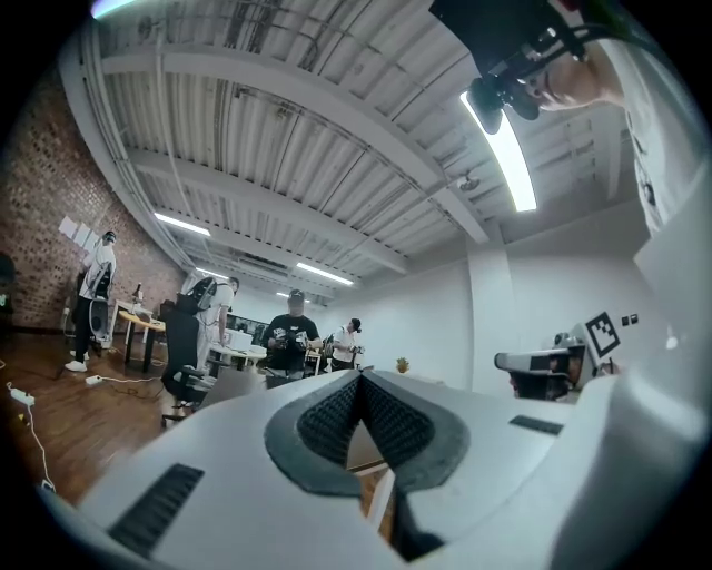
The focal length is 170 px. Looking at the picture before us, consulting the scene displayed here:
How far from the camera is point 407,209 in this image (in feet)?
6.38

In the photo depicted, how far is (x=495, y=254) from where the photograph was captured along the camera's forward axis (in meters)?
1.85

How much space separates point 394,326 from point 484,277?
1.91 m

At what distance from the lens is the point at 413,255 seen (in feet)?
10.79

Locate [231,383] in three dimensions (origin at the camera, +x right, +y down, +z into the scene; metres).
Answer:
(-0.819, 0.646, 0.869)

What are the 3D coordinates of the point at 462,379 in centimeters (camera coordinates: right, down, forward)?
(150.6, 133.1, 198.6)

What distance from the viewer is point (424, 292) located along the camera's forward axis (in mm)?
2915

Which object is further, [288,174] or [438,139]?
[288,174]

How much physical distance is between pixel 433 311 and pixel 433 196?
186.4 cm

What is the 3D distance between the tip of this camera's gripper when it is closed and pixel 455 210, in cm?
204.5

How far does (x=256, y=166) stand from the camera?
5.670ft

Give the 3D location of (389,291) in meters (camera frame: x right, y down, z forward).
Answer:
(0.737, 0.120, 3.644)

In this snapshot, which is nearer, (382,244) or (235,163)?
(235,163)

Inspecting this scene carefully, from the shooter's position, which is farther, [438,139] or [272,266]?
[272,266]

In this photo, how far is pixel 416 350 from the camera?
2.75 metres

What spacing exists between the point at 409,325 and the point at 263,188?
3301 mm

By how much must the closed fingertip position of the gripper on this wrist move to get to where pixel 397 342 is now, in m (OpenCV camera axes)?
(0.796, 1.049, 3.020)

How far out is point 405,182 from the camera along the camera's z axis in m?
1.80

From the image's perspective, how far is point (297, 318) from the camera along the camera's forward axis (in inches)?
64.09

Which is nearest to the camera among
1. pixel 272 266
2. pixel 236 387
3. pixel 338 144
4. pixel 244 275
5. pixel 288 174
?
pixel 236 387

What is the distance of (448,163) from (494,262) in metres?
1.37

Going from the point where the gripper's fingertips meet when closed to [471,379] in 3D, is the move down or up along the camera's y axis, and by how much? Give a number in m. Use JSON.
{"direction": "down", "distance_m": 1.239}

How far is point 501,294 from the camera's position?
1.71 metres

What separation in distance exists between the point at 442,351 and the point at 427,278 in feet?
4.18

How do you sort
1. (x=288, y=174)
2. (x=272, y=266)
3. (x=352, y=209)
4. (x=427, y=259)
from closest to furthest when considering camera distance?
(x=288, y=174)
(x=352, y=209)
(x=427, y=259)
(x=272, y=266)

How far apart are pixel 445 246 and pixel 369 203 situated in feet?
5.08

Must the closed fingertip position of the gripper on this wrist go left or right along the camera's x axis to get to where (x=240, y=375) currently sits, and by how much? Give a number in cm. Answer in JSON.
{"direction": "left", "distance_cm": 90.3}
